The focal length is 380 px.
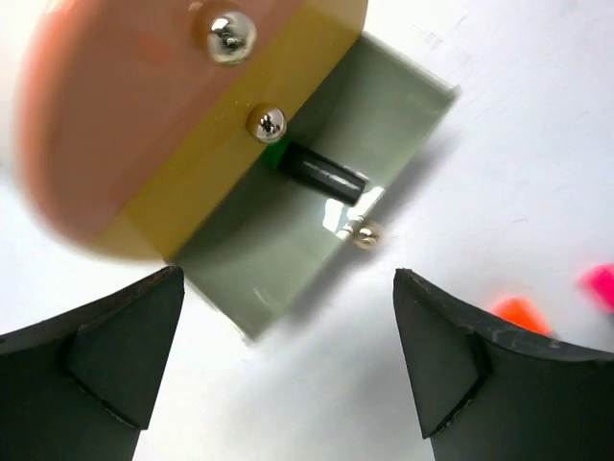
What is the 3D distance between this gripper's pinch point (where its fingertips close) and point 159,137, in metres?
0.078

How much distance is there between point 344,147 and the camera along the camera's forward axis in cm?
31.0

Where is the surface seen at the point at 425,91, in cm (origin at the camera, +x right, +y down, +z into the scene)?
(9.0, -10.2, 26.8)

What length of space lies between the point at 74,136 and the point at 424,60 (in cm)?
33.4

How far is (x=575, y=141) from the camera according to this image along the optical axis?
335 mm

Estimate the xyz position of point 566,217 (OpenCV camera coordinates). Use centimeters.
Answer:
(23.3, -1.5, 32.6)

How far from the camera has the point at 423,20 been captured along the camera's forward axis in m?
0.365

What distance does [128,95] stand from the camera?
0.128m

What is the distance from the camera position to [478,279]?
325 millimetres

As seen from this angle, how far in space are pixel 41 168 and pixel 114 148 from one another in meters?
0.025

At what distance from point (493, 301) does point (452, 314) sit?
0.860 feet

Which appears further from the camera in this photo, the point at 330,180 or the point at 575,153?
the point at 575,153

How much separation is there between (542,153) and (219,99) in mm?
304

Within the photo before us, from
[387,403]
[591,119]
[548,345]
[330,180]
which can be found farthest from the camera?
[591,119]

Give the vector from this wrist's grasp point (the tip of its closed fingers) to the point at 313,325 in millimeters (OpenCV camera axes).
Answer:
(17, 63, 182)

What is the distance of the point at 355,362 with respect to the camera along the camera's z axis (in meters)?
0.323

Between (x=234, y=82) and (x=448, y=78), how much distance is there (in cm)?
26.0

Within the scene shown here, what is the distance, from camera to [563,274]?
1.048 feet

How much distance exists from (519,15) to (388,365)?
13.81 inches

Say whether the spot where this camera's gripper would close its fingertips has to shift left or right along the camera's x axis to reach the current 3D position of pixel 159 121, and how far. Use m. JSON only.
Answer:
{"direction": "left", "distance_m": 0.051}

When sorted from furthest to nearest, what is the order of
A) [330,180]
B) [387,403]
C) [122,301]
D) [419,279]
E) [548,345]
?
1. [387,403]
2. [330,180]
3. [419,279]
4. [122,301]
5. [548,345]

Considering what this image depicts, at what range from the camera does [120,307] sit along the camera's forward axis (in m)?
0.100

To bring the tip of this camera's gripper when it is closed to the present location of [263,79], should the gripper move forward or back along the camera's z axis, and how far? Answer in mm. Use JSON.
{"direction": "forward", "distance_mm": 43}

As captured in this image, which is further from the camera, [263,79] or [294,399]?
[294,399]

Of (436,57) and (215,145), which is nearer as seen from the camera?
(215,145)

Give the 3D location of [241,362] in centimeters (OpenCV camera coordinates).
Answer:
(-5.2, 11.3, 33.2)

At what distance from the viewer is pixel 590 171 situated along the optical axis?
33.0 cm
